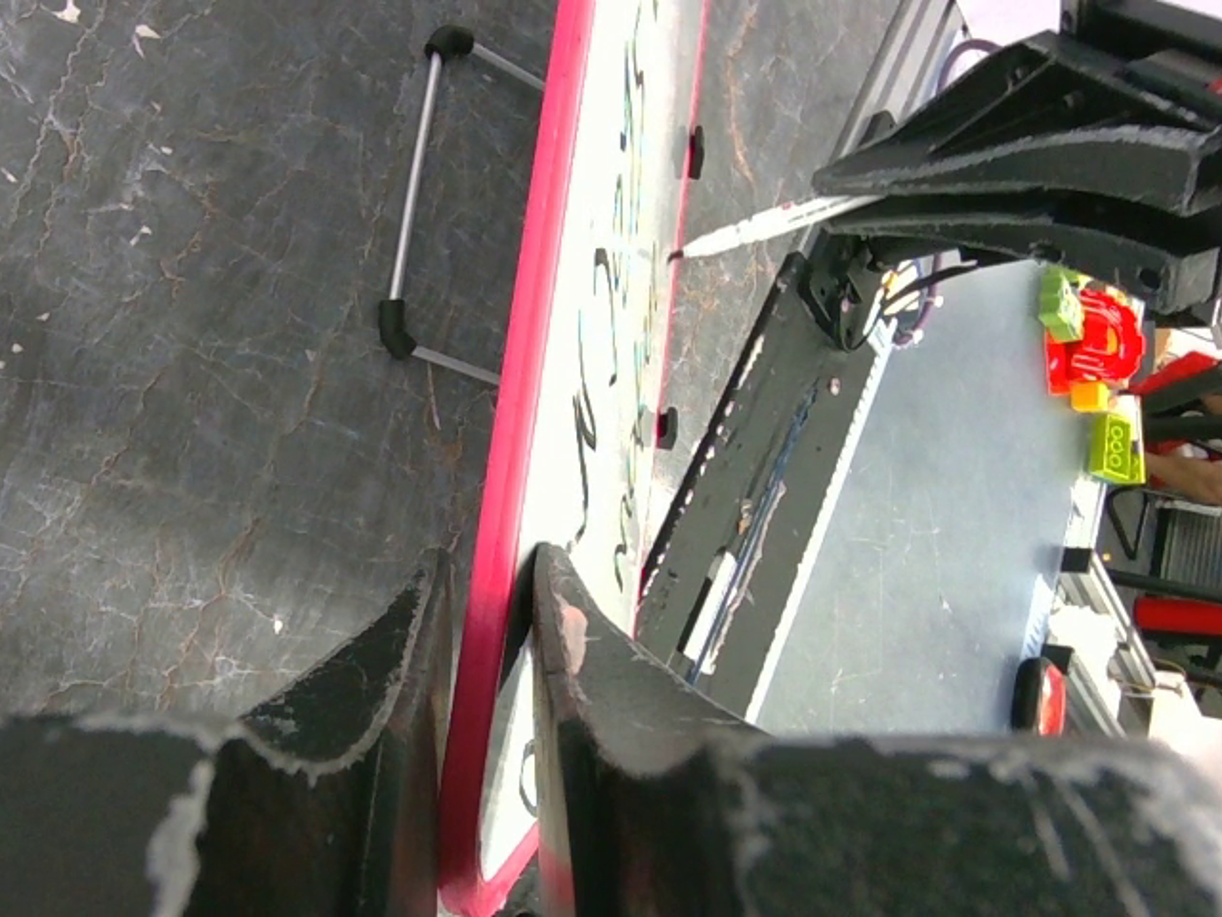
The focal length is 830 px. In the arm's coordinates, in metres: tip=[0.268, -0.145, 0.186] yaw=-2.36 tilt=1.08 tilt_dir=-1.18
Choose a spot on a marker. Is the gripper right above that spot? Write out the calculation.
Marker: pixel (791, 214)
Spot straight below the gripper: (195, 544)
Error right in the image ≈ 0.184 m
Error up in the image ≈ 0.122 m
Image right, in the arm's axes = (cos(yaw), sin(yaw)) = (cos(-2.36), sin(-2.36)) = (-0.710, -0.704)
Image up, in the arm's axes = (-sin(yaw), cos(yaw)) = (0.704, -0.710)
Move = error right × image right + error up × image up = 0.184 × (-0.710, -0.704) + 0.122 × (0.704, -0.710) = (-0.045, -0.216) m
Target = tip + move = (0.268, -0.145) + (-0.045, -0.216) = (0.223, -0.361) m
Distance to move = √((-0.045)² + (-0.216)²) = 0.221 m
Lined up (within 0.02 m)? 0.221 ≥ 0.02, so no
